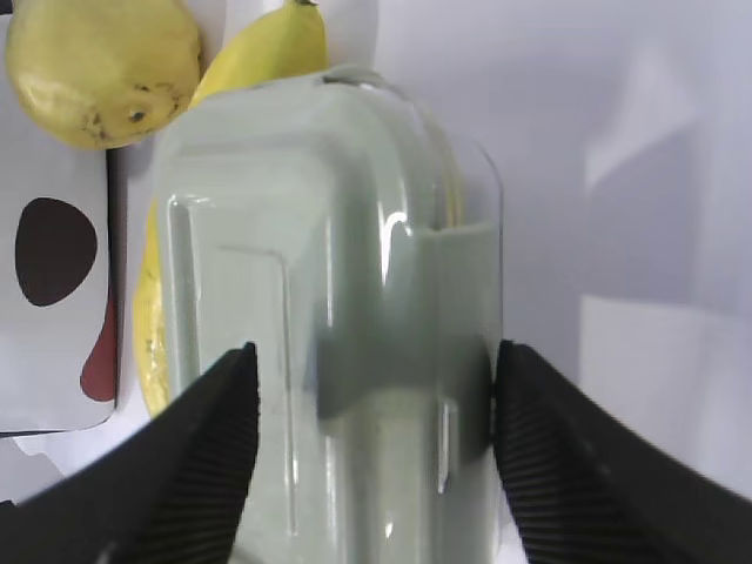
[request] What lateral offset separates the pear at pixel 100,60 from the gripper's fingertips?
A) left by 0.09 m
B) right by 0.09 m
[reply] A
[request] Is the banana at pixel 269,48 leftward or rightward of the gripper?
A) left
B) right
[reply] A
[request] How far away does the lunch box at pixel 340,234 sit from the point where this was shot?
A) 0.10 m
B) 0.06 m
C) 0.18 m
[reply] A
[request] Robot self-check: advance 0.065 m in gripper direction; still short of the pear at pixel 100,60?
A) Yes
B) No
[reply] A
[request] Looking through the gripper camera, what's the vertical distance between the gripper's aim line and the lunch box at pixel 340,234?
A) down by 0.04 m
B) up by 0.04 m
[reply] B
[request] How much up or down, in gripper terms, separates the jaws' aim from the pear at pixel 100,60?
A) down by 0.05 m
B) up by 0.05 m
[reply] B
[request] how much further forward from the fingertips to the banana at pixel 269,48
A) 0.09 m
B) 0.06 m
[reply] A
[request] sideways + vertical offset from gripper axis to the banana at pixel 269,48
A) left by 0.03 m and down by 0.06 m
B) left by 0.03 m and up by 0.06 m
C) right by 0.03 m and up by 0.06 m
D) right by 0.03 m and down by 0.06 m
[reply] B
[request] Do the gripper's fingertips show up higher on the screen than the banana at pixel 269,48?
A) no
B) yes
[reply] A
